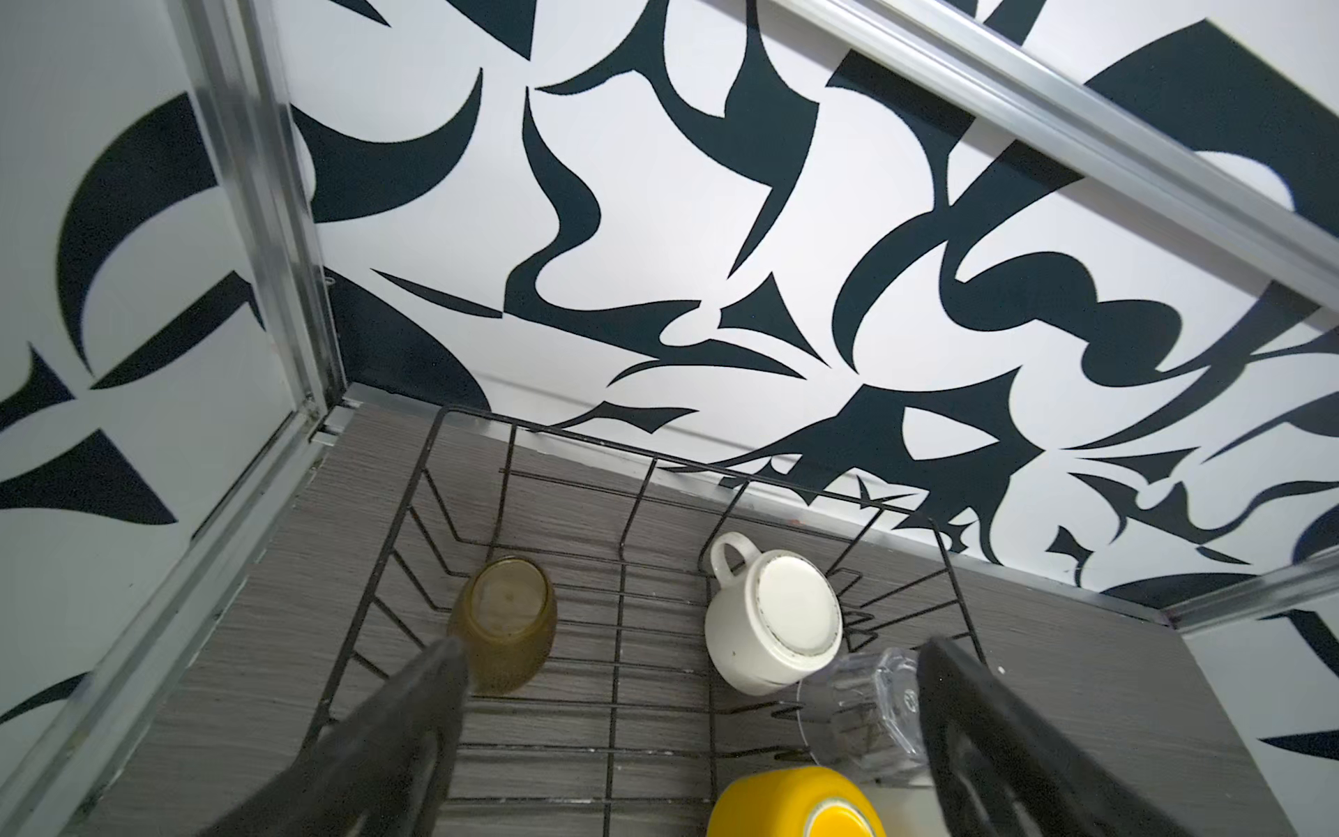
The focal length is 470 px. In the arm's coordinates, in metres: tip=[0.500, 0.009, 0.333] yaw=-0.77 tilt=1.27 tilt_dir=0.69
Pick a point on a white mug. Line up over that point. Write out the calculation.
White mug: pixel (774, 612)
Going straight down, the gripper lands at: (514, 823)
Offset right in the image: about 0.146 m
Offset up in the image: about 0.107 m
Image right, in the arm's axes = (cos(yaw), sin(yaw)) = (cos(-0.77), sin(-0.77)) = (0.718, -0.696)
Image up, in the arm's axes = (-sin(yaw), cos(yaw)) = (0.696, 0.718)
Move = offset right * image right + offset up * image up = 0.146 * (0.718, -0.696) + 0.107 * (0.696, 0.718) = (0.179, -0.025) m
New position = tip + move = (0.500, 0.009) + (0.179, -0.025) = (0.679, -0.016) m
Length of the move = sqrt(0.179^2 + (-0.025)^2) = 0.181 m
Lined up already (within 0.02 m)? 0.181 >= 0.02, so no
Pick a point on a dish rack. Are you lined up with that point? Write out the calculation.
Dish rack: pixel (616, 748)
Going straight down, the gripper lands at: (514, 823)
Offset right in the image: about 0.064 m
Offset up in the image: about 0.042 m
Image right, in the arm's axes = (cos(yaw), sin(yaw)) = (cos(-0.77), sin(-0.77)) = (0.718, -0.696)
Image up, in the arm's axes = (-sin(yaw), cos(yaw)) = (0.696, 0.718)
Move = offset right * image right + offset up * image up = 0.064 * (0.718, -0.696) + 0.042 * (0.696, 0.718) = (0.075, -0.014) m
New position = tip + move = (0.500, 0.009) + (0.075, -0.014) = (0.575, -0.005) m
Length of the move = sqrt(0.075^2 + (-0.014)^2) = 0.076 m
Lined up (within 0.02 m)? 0.076 >= 0.02, so no
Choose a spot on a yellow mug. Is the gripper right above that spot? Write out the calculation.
Yellow mug: pixel (802, 800)
Going straight down, the gripper lands at: (514, 823)
Offset right in the image: about 0.142 m
Offset up in the image: about 0.005 m
Image right, in the arm's axes = (cos(yaw), sin(yaw)) = (cos(-0.77), sin(-0.77)) = (0.718, -0.696)
Image up, in the arm's axes = (-sin(yaw), cos(yaw)) = (0.696, 0.718)
Move = offset right * image right + offset up * image up = 0.142 * (0.718, -0.696) + 0.005 * (0.696, 0.718) = (0.105, -0.095) m
New position = tip + move = (0.500, 0.009) + (0.105, -0.095) = (0.605, -0.086) m
Length of the move = sqrt(0.105^2 + (-0.095)^2) = 0.142 m
Lined up (within 0.02 m)? 0.142 >= 0.02, so no
